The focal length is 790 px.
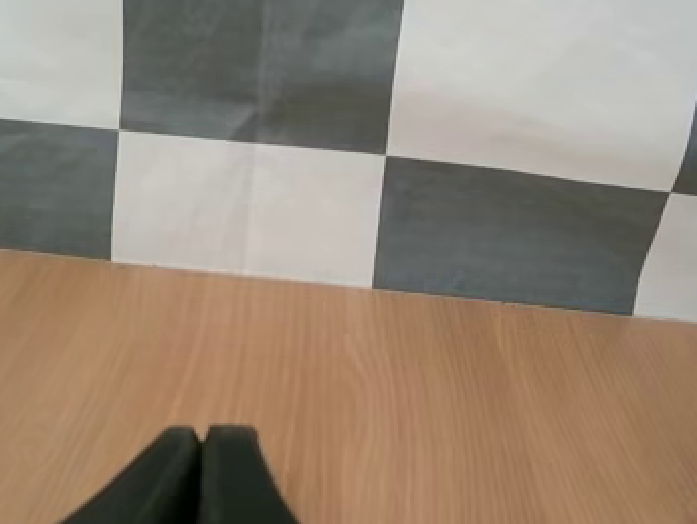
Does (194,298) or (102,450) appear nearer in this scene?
(102,450)

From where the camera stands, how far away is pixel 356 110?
0.440m

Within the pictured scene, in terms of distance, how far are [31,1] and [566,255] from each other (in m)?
0.337

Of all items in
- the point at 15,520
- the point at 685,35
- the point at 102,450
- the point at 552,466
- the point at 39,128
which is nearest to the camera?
the point at 15,520

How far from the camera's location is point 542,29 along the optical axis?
16.30 inches

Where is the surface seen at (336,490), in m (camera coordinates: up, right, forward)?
(-0.094, -0.005, 0.324)

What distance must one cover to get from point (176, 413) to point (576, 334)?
0.230 meters

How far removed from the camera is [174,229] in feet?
1.509

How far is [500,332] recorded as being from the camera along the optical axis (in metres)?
0.443

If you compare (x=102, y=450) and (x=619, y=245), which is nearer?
(x=102, y=450)

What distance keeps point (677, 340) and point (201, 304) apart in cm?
26.9

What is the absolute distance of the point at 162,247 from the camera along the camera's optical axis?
0.462m

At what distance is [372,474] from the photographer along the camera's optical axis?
335mm

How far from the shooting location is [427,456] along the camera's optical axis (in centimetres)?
34.8

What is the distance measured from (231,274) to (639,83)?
248 mm

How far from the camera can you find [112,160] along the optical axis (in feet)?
1.477

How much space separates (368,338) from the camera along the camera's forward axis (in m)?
0.423

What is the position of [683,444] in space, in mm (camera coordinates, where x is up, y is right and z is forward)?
(-85, 156, 378)

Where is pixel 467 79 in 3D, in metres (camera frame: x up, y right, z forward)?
(0.099, 0.064, 0.428)

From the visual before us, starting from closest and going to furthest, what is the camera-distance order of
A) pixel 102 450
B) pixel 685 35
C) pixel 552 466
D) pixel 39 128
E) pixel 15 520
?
pixel 15 520, pixel 102 450, pixel 552 466, pixel 685 35, pixel 39 128

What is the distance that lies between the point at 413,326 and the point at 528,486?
12.2 centimetres

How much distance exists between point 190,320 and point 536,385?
18.2cm

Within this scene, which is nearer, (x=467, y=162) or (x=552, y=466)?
(x=552, y=466)
